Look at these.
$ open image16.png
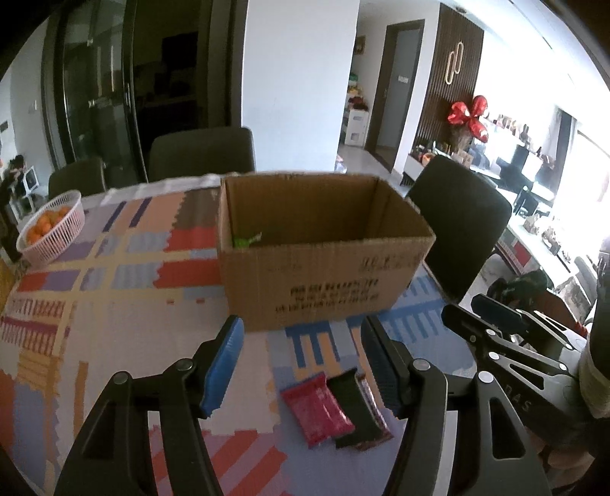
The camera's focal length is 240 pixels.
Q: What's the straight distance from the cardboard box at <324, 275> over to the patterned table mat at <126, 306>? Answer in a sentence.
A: The segment joining the cardboard box at <324, 275> and the patterned table mat at <126, 306> has a length of 316mm.
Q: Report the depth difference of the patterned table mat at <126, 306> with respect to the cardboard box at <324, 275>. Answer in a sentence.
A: The difference in camera distance, the patterned table mat at <126, 306> minus the cardboard box at <324, 275>, is 60mm.
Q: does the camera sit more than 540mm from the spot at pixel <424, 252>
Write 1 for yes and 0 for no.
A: 0
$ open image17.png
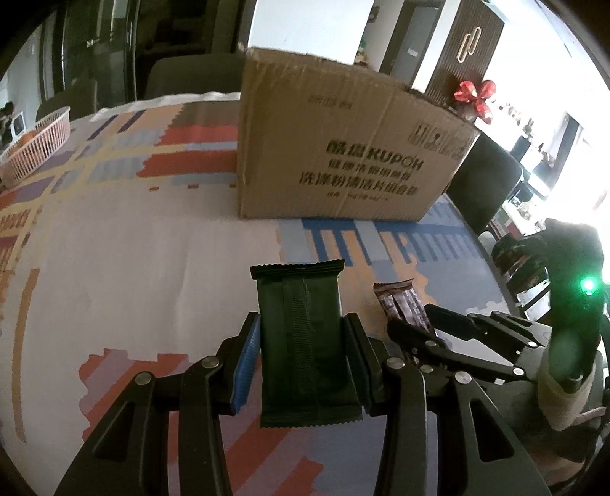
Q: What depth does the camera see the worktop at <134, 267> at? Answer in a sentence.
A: Relative to the camera, the worktop at <134, 267> sits at a depth of 170mm.
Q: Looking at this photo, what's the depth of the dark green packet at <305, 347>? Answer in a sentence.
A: The range from the camera to the dark green packet at <305, 347> is 113mm.
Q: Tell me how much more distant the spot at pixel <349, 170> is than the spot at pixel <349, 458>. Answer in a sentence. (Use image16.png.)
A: Behind the spot at pixel <349, 458>, at a greater camera distance, sits the spot at pixel <349, 170>, by 2393mm.
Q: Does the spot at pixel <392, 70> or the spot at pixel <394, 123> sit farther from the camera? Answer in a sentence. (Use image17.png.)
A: Between the spot at pixel <392, 70> and the spot at pixel <394, 123>, the greater distance from the camera belongs to the spot at pixel <392, 70>.
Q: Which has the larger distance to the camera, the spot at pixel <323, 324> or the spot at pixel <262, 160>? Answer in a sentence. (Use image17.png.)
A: Comparing how far the spot at pixel <323, 324> and the spot at pixel <262, 160> are from the camera, the farther is the spot at pixel <262, 160>.
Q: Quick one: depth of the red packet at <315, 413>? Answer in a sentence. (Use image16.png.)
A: Seen from the camera, the red packet at <315, 413> lies at a depth of 215mm.
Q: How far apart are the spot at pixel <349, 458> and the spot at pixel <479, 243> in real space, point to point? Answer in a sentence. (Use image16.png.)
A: The distance separating the spot at pixel <349, 458> and the spot at pixel <479, 243> is roughly 674mm.
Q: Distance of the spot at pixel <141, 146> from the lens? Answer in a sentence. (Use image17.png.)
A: The camera sees the spot at pixel <141, 146> at a depth of 279mm.
